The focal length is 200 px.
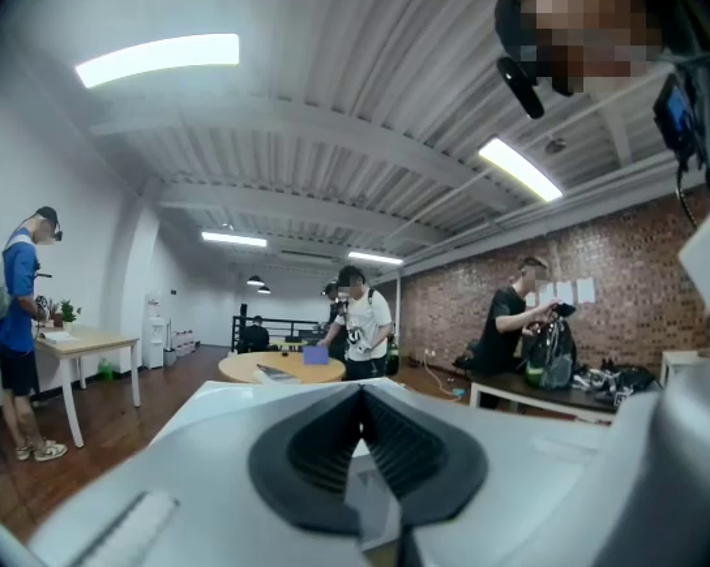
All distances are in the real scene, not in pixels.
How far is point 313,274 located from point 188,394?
3782 millimetres

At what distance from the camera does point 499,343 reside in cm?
117.9

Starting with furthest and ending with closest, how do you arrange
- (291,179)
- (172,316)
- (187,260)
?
(187,260) > (172,316) > (291,179)

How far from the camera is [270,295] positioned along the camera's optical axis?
4.706m

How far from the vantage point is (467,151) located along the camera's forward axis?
1716mm

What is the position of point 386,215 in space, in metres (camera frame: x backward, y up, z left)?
(-3.214, 1.154, -0.541)

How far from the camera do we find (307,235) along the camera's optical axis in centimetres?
419.5

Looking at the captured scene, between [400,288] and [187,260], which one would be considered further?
[400,288]

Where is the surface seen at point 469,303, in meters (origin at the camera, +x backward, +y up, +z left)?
(-3.230, -0.343, -2.052)

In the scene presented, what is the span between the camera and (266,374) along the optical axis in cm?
95.8

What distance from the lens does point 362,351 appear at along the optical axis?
4.925 ft

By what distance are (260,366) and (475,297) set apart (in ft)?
11.147

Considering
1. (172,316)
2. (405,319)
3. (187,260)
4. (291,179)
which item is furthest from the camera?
(405,319)

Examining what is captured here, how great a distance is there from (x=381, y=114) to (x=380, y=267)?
14.282ft

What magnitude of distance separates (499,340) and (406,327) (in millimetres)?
3690

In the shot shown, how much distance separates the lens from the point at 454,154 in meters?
1.781

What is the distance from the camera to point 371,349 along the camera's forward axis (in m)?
1.496

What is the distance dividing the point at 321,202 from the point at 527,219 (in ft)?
9.831

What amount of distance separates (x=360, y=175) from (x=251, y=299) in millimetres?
4122

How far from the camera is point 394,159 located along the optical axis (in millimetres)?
1645

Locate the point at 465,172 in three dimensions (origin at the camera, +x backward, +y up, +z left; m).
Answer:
(-1.883, 1.256, -1.238)

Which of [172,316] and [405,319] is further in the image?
[405,319]

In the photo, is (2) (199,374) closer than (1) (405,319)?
Yes
